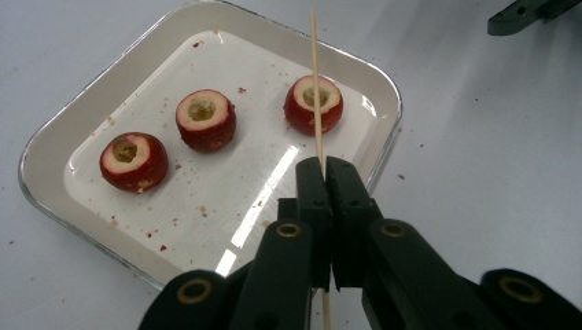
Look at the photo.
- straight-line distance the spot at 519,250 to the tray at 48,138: 0.24 m.
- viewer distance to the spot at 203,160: 0.16 m.
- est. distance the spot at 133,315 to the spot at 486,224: 0.17 m.
